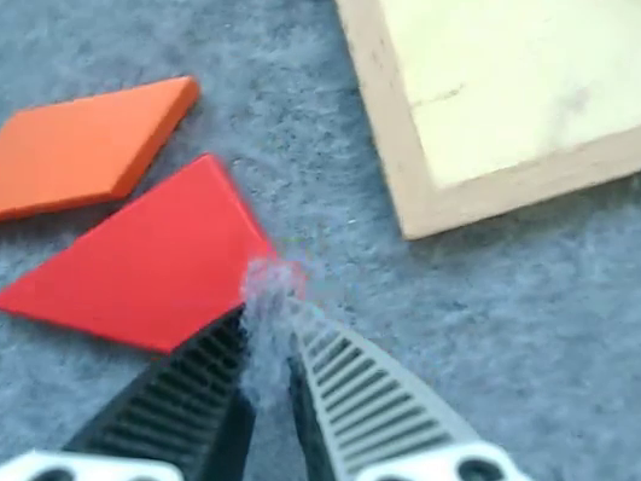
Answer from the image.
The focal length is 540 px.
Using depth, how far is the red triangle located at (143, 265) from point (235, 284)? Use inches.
0.9 inches
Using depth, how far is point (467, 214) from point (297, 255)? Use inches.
1.6 inches
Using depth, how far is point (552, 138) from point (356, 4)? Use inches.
2.1 inches
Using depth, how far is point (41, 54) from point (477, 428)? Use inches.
5.7 inches
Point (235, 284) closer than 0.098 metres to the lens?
No
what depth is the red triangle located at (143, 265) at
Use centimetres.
12.8 centimetres
